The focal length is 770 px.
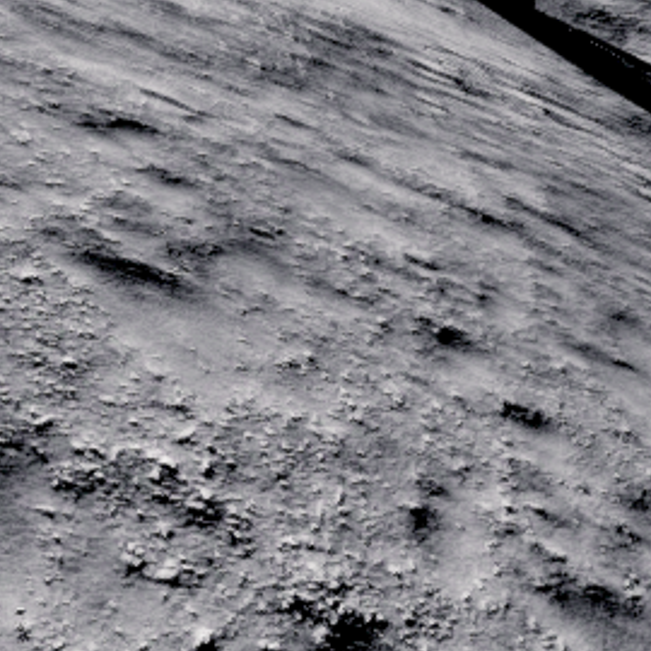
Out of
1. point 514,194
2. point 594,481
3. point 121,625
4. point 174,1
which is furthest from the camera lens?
point 174,1

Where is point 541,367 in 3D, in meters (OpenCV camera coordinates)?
(2.19, 0.34, 8.79)

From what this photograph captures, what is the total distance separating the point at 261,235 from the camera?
310 inches

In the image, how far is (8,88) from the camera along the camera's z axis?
24.6 feet

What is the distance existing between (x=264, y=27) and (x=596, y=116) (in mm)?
13827

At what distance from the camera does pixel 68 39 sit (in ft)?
32.0

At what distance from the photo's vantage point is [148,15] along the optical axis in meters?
12.9

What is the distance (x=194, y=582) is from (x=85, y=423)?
1090mm

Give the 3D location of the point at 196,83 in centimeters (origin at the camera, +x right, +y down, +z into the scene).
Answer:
(-190, -360, 1084)

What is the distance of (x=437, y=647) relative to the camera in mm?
5009

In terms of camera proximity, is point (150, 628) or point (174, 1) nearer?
point (150, 628)

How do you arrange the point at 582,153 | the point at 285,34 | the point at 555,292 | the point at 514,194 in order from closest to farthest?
the point at 555,292, the point at 514,194, the point at 285,34, the point at 582,153

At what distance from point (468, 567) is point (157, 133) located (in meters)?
5.41

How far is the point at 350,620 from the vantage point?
476 centimetres

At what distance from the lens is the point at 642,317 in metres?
11.7

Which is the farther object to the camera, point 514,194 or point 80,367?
point 514,194

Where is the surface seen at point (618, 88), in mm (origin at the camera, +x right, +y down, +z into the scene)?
(12467, -10500, 34271)

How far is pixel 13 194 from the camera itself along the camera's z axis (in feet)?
19.9

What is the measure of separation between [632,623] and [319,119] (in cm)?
837

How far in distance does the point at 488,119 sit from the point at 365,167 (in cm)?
774

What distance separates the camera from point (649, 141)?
1034 inches

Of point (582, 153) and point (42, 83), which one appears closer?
point (42, 83)

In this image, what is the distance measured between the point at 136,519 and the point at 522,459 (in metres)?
3.87
